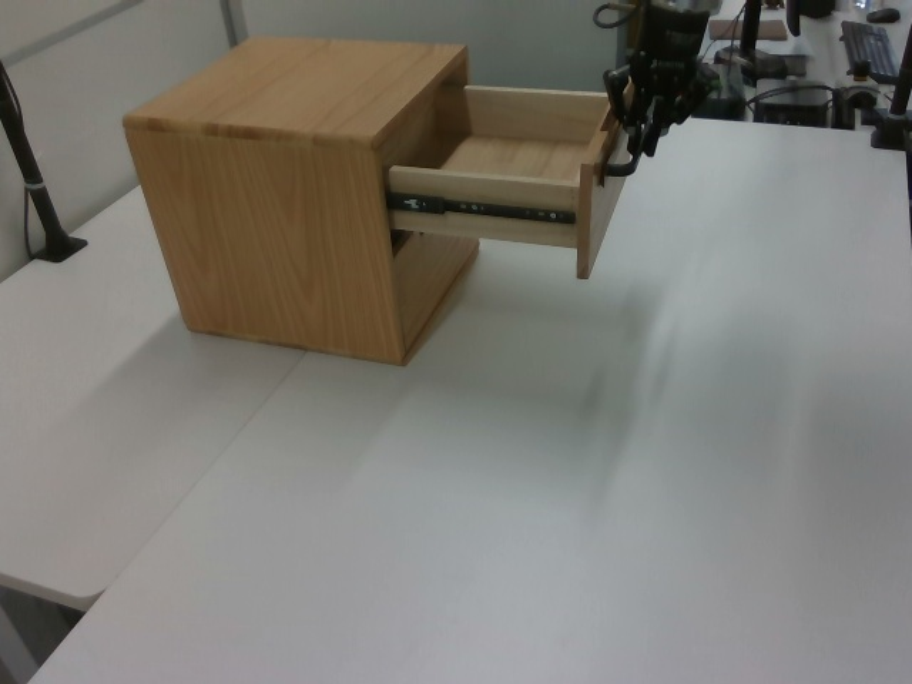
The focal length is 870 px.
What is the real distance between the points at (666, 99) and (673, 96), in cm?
0.9
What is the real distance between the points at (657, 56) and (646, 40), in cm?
2.3
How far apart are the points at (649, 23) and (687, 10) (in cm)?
4.4
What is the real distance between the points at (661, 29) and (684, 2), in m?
0.04
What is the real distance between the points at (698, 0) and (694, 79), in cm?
11.3
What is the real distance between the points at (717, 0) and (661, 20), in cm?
6.2
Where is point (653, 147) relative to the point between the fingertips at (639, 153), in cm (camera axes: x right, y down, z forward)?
1.5, -0.4, -1.4
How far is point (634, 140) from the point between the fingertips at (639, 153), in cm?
2.6
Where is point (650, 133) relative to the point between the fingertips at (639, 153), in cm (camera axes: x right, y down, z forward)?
1.2, -2.3, -1.0
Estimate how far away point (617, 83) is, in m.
1.02
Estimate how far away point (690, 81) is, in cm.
103.5
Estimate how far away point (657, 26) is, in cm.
97.6
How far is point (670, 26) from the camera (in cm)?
96.8
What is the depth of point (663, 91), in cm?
103.6
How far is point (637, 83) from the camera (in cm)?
102.6
